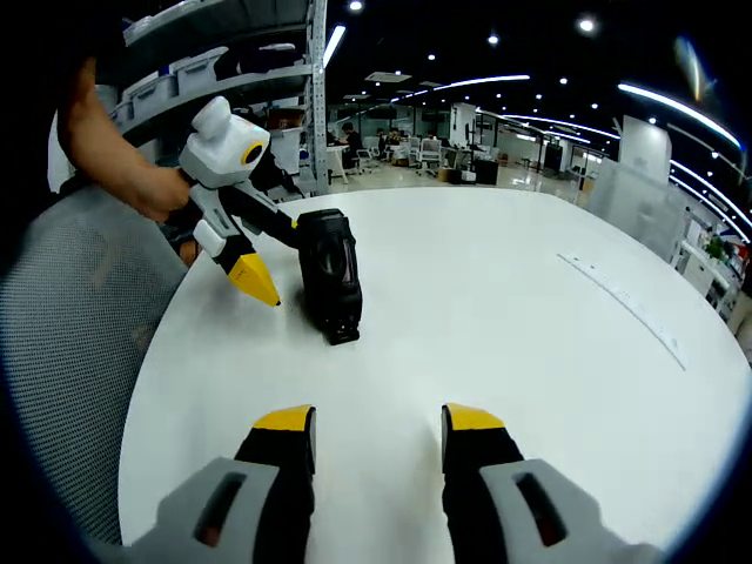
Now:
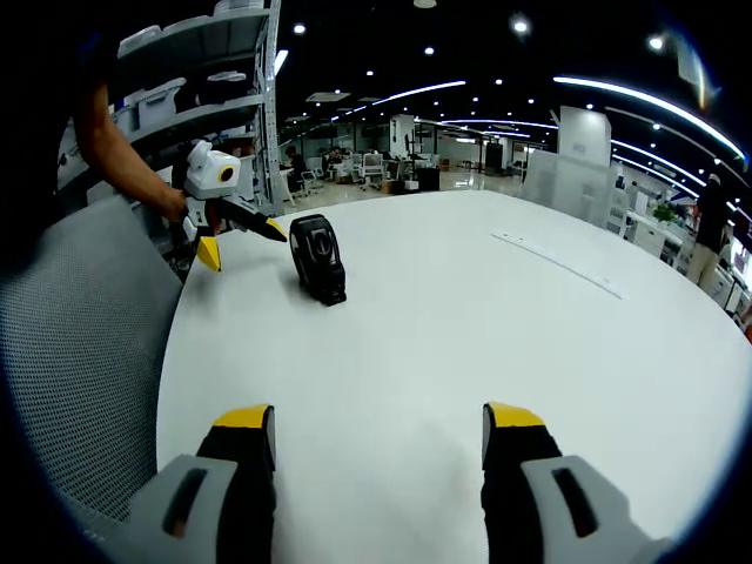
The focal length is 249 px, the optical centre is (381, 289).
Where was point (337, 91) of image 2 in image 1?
[398, 72]
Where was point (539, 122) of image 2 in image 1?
[602, 130]
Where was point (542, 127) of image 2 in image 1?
[604, 135]
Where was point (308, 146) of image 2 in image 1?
[366, 125]
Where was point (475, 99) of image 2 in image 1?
[538, 96]
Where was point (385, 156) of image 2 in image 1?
[444, 143]
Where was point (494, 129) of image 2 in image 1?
[555, 130]
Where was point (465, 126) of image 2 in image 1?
[527, 123]
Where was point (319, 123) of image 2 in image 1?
[378, 103]
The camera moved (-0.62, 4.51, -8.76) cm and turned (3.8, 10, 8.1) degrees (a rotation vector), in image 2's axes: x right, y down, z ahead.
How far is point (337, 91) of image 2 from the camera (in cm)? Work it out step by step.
Same point in image 1: (398, 72)
Lens distortion: too large to triangulate
Estimated depth ~ 398.9 cm
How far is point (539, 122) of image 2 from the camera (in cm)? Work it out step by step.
Same point in image 1: (602, 130)
Lens distortion: too large to triangulate
Estimated depth ~ 418.1 cm
